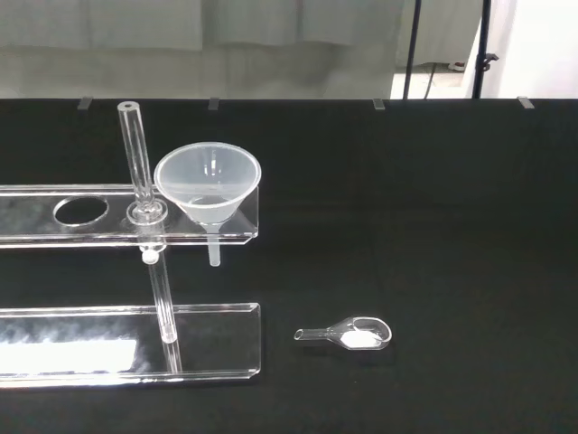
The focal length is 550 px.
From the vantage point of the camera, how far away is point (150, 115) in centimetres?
97.3

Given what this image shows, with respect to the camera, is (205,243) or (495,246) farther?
(495,246)

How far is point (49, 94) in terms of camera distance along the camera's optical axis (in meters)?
1.127

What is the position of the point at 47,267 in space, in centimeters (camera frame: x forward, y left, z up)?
(69.3, 30.4, -6.1)

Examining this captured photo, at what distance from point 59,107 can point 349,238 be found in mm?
585

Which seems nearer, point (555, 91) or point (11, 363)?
point (11, 363)

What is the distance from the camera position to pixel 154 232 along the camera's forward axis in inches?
18.63

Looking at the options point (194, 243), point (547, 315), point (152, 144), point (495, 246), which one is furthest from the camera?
point (152, 144)

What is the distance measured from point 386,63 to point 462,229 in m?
0.533

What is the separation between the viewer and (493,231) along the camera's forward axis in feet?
2.542

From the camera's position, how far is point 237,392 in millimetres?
564

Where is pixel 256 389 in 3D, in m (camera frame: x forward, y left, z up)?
(0.569, 0.035, -0.176)

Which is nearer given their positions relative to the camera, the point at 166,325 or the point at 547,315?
the point at 166,325

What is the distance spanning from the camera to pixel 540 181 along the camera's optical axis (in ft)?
2.857

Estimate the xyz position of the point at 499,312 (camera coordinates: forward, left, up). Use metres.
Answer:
(0.659, -0.247, -0.112)

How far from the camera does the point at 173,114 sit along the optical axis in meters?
0.983

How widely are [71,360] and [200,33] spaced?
730mm

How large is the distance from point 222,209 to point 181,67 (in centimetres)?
77.6

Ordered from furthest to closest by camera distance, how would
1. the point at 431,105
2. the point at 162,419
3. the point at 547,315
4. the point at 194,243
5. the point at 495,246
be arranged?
the point at 431,105
the point at 495,246
the point at 547,315
the point at 162,419
the point at 194,243

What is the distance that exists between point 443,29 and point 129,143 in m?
1.387

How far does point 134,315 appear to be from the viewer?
25.09 inches

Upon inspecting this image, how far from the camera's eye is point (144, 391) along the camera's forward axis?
1.846ft

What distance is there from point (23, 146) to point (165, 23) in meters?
0.374
